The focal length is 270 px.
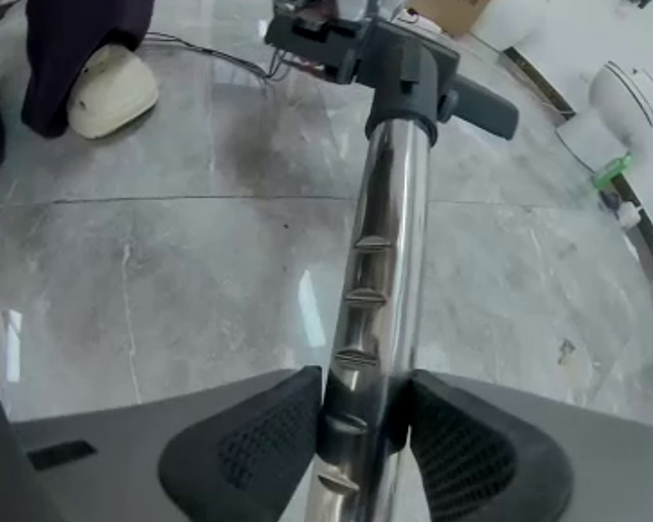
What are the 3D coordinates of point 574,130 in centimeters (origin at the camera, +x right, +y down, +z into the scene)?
(118.1, -61.0, 88.6)

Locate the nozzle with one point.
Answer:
(389,71)

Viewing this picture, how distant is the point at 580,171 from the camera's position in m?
0.852

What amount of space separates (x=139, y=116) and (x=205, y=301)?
24.9 cm

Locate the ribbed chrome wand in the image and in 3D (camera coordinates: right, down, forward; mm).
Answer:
(371, 278), at (18, 7, 111)

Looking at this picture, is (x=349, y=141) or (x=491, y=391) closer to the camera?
(x=491, y=391)

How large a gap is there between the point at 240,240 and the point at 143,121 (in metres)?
0.203

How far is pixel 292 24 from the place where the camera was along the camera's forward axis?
0.196 m

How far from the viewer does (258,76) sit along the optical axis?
0.373m

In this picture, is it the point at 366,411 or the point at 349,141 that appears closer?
the point at 366,411

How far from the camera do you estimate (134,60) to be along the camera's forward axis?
24.8 cm

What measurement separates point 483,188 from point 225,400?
0.520 metres

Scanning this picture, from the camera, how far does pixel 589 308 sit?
422mm

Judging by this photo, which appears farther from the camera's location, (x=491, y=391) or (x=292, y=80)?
(x=292, y=80)

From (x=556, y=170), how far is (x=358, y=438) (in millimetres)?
1046

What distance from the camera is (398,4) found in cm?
22.3

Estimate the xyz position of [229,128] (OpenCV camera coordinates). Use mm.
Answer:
(-126, -162, 313)

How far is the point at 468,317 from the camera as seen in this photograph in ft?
1.006

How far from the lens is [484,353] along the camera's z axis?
291mm
